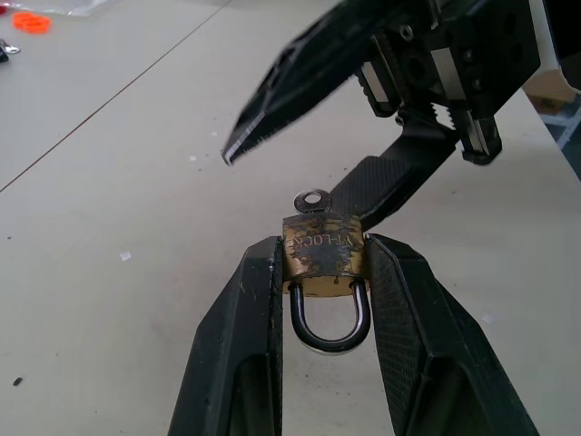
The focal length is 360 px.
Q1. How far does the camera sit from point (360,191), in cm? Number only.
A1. 13.1

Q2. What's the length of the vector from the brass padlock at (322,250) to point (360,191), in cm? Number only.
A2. 4.6

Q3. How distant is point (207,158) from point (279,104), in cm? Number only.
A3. 17.5

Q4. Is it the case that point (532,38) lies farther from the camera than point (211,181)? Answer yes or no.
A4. no

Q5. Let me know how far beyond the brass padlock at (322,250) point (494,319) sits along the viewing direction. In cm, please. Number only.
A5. 8.4

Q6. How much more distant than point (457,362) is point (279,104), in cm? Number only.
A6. 3.5

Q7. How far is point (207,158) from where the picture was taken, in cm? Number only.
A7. 25.8

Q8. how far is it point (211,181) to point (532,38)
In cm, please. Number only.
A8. 18.5

